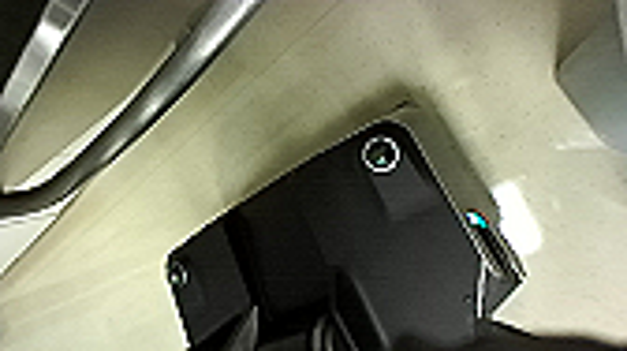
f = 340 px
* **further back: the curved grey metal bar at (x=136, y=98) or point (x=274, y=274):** point (x=274, y=274)
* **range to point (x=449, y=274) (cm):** 47.1
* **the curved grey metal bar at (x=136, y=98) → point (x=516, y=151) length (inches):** 26.9
